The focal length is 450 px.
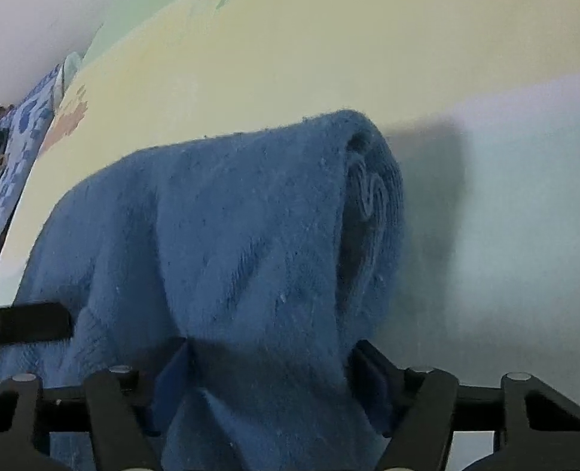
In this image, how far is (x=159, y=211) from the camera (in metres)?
0.14

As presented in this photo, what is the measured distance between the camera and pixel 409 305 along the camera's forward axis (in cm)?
16.9

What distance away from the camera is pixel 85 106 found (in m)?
0.50

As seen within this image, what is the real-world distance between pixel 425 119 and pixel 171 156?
119mm

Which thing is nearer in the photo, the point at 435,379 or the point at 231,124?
the point at 435,379

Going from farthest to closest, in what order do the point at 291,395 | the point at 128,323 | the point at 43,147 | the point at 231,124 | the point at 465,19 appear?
1. the point at 43,147
2. the point at 231,124
3. the point at 465,19
4. the point at 128,323
5. the point at 291,395

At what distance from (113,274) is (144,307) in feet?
0.05

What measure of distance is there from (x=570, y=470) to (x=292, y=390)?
0.07m

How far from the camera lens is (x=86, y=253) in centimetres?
15.2

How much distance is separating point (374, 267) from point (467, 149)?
0.09 metres

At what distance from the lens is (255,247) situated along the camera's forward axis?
0.400ft

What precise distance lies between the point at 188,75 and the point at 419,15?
0.21m

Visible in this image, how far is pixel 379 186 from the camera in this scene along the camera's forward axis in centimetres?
13.2

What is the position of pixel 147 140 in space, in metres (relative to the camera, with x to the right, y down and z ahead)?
(-0.117, -0.080, 0.353)

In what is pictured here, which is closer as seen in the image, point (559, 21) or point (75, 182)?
point (559, 21)

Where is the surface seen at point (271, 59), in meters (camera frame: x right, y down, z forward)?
(-0.013, -0.124, 0.298)

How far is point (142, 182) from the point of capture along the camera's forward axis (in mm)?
152

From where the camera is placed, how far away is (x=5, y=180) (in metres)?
0.68

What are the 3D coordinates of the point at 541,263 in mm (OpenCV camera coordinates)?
(92, 10, 144)

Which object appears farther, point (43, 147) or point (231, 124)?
point (43, 147)

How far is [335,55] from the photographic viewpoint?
0.26 metres

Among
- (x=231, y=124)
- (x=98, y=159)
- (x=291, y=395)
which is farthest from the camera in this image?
(x=98, y=159)

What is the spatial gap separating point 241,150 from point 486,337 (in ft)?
0.35
